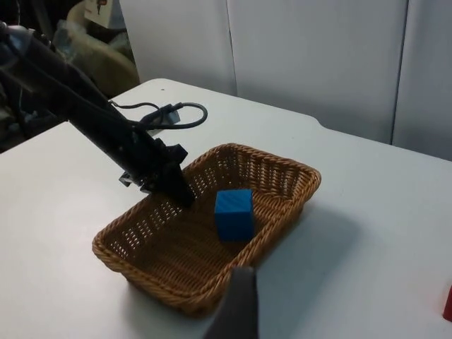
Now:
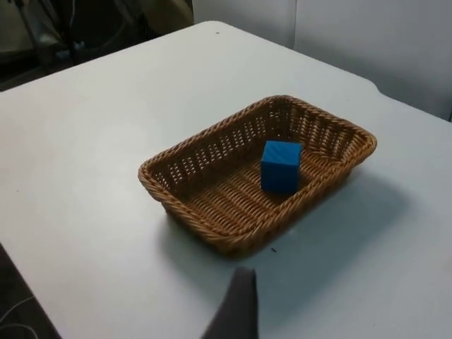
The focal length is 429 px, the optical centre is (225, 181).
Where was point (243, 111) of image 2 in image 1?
[191, 166]
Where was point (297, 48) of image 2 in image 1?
[241, 94]
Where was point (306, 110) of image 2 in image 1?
[251, 155]
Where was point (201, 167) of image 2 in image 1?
[157, 227]
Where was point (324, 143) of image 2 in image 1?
[274, 184]
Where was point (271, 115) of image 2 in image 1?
[219, 164]
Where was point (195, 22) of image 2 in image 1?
[140, 80]
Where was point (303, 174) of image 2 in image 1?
[258, 218]
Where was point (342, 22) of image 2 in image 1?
[276, 66]
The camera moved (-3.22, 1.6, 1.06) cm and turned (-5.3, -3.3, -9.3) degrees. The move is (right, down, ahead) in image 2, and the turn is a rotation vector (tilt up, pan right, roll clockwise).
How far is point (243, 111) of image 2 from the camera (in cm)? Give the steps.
Same point in image 1: (191, 166)
Lens distortion: small
Corrected for the turn = (191, 166) rotated by (5.3, 3.3, 9.3) degrees = (222, 123)
Parallax in x = 222 - 243 = -21 px
Pixels from centre = 222 - 225 = -3 px
Depth = (focal length * move right - pixels from centre * move ahead) / parallax = (429 * (-3.22) - (-3) * 1.06) / (-21) = (-1381.38 - (-3.18)) / (-21) = -1378.2 / (-21) = 65.6 cm
